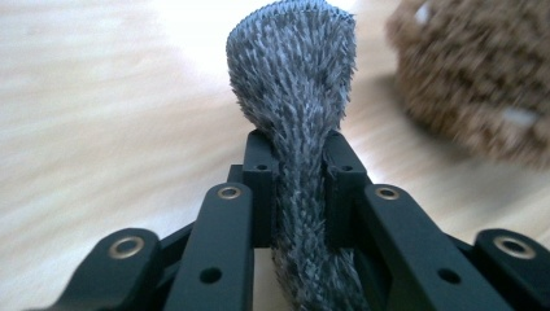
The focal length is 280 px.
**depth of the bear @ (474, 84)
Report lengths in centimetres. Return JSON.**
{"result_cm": 18}

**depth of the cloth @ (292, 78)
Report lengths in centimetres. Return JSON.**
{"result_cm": 9}

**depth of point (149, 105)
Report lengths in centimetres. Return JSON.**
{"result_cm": 21}

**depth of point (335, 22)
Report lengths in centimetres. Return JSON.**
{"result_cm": 10}

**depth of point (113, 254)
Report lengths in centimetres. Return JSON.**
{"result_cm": 6}

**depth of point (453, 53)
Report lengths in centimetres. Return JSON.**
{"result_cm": 18}

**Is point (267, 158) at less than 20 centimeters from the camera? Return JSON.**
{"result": true}

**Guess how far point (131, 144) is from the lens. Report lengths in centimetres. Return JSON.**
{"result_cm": 19}

